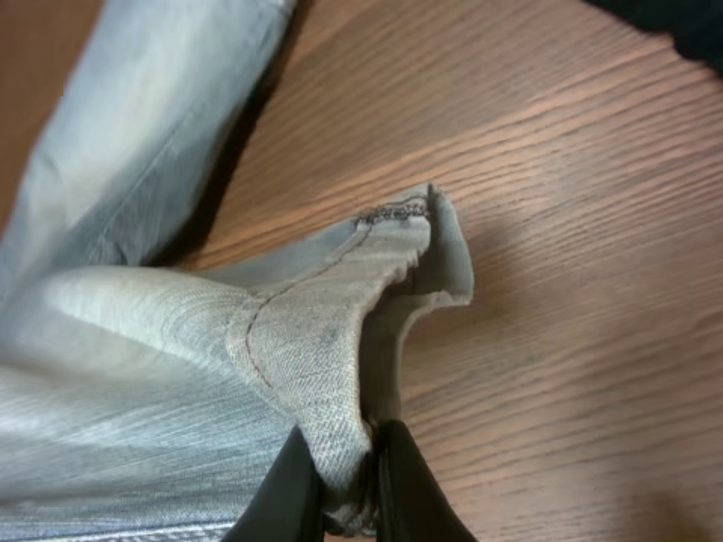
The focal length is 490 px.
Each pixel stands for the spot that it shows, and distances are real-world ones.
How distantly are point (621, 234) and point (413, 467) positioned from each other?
289mm

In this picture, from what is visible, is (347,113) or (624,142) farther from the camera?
(347,113)

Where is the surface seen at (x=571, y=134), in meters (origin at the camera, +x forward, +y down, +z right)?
(0.320, -0.089, 0.136)

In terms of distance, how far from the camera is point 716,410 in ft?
0.964

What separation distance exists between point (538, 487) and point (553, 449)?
0.095 feet

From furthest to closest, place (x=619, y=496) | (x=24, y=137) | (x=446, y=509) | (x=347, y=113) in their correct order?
(x=24, y=137), (x=347, y=113), (x=619, y=496), (x=446, y=509)

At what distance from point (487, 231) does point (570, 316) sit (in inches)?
3.08

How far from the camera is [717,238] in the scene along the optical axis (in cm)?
29.1

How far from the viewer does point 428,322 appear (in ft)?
1.178

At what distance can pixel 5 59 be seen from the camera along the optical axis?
538 mm

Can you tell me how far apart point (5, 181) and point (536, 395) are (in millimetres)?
596

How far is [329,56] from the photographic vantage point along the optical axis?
0.384m

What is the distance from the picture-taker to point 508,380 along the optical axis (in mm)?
339

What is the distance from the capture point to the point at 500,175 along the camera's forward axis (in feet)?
1.106

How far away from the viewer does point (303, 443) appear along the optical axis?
8.0 centimetres

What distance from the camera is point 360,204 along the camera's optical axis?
377mm

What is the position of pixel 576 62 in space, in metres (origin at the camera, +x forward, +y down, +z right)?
(0.317, -0.135, 0.139)

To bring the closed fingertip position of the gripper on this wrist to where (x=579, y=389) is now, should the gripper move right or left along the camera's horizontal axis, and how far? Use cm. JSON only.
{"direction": "right", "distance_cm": 14.5}

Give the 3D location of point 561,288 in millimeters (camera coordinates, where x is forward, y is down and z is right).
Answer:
(324, 11, 131)

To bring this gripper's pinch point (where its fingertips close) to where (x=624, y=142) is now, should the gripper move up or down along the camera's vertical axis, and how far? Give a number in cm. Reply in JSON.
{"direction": "up", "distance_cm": 11.5}

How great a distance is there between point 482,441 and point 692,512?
5.00 inches

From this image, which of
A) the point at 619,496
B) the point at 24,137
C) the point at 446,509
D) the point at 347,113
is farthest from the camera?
the point at 24,137

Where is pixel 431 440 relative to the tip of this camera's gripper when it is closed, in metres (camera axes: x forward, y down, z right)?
(0.266, 0.090, 0.054)

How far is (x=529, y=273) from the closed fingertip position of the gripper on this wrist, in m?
0.266

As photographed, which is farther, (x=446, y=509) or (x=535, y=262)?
(x=535, y=262)

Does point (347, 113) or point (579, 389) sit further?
point (347, 113)

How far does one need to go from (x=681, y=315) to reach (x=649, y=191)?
3.05 inches
